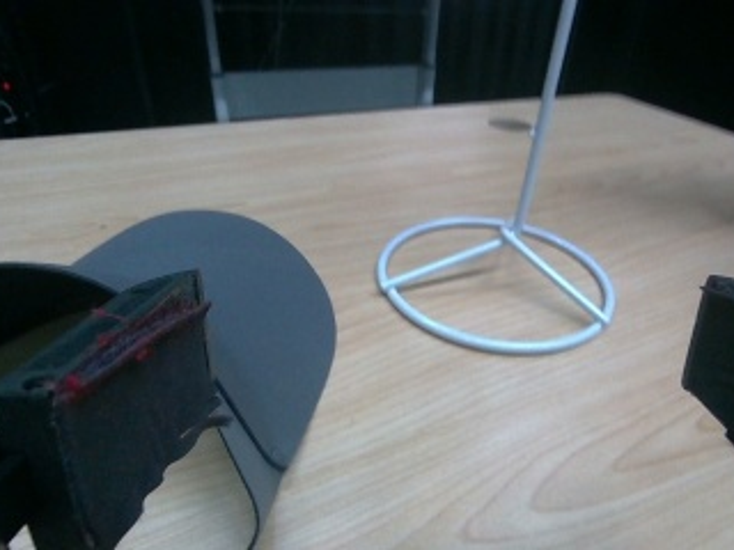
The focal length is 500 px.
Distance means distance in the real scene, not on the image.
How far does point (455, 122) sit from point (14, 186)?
1.351 ft

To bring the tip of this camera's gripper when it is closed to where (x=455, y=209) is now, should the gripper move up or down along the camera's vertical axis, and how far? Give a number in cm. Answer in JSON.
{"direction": "up", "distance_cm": 5.7}

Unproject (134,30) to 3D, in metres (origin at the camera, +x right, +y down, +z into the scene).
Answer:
(-0.643, -0.678, 1.422)

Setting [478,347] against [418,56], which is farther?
[418,56]

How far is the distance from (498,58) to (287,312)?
251.6cm

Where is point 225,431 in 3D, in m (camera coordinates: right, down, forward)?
(-0.044, 0.049, 0.159)

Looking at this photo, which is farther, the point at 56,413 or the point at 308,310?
the point at 308,310

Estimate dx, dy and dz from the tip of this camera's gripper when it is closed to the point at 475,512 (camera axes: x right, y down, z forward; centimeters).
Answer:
(2.1, 7.6, 5.9)

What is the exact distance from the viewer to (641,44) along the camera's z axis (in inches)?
54.00

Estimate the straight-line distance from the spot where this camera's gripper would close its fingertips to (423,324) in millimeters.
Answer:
142

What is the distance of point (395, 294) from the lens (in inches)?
10.66

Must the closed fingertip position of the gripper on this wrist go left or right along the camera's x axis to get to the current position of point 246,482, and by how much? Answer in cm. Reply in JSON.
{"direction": "left", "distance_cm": 5.2}

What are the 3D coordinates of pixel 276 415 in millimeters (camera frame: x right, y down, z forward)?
(-35, 55, 195)

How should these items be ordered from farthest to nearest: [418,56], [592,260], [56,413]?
[418,56] > [592,260] > [56,413]

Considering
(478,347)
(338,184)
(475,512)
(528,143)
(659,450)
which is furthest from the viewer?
(528,143)

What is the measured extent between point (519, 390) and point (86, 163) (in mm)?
392

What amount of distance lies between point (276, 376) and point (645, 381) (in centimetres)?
16.9

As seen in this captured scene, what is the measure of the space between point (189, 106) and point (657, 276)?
2079 millimetres

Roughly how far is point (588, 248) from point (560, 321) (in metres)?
0.090

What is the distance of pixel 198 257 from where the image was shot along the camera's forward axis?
0.806 ft

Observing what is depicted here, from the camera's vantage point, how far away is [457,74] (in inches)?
94.16

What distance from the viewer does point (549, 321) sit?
261 mm

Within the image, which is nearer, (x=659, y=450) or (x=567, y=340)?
(x=659, y=450)

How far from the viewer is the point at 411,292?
0.924 feet

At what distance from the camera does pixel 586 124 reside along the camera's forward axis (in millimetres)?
566

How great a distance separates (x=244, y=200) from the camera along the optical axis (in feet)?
1.234

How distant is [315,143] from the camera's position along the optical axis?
1.596 ft
